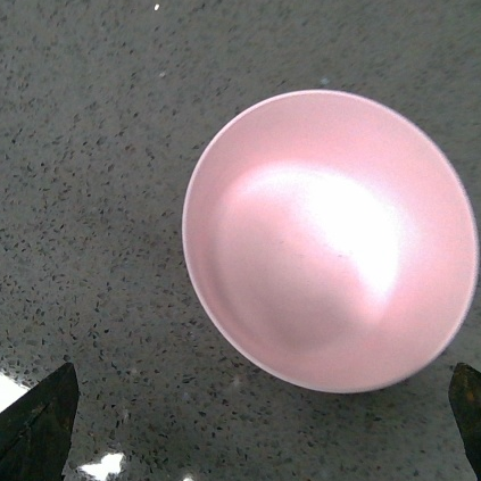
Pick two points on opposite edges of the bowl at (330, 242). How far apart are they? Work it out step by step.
True size ≈ 11.8 cm
Opposite edges: (220, 131), (440, 351)
Apparent size = √((440 − 220)² + (351 − 131)²) = 311 px
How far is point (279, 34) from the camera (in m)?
0.236
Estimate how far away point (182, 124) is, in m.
0.217
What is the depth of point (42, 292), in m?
0.194
